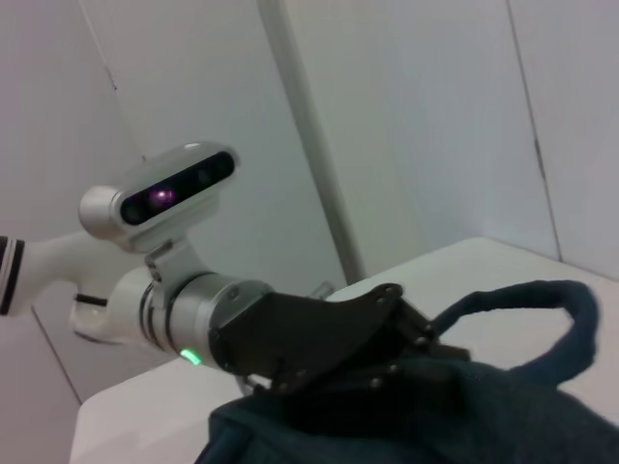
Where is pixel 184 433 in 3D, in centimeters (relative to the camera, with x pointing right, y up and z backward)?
(-13.4, -20.4, -60.2)

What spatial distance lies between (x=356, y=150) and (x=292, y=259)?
0.309 meters

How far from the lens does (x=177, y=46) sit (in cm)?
112.4

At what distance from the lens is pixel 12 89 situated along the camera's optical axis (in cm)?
112.0

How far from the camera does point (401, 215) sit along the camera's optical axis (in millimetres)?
972

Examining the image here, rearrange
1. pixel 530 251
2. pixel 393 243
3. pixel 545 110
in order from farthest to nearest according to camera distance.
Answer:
1. pixel 393 243
2. pixel 530 251
3. pixel 545 110

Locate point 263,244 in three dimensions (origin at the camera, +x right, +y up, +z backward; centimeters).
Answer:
(-10.8, -2.0, -120.7)

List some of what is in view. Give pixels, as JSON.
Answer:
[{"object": "bag", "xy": [483, 415]}]

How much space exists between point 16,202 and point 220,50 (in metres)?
0.501

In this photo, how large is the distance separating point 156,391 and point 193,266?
38.9cm

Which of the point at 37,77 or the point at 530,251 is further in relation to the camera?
the point at 37,77

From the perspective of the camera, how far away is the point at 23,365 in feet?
4.136

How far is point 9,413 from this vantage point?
1.278m

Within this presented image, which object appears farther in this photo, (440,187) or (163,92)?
(163,92)

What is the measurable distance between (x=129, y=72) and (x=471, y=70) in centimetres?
72.4

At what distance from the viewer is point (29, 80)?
3.685 ft

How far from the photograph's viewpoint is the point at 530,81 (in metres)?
0.570

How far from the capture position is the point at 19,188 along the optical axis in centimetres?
116.6
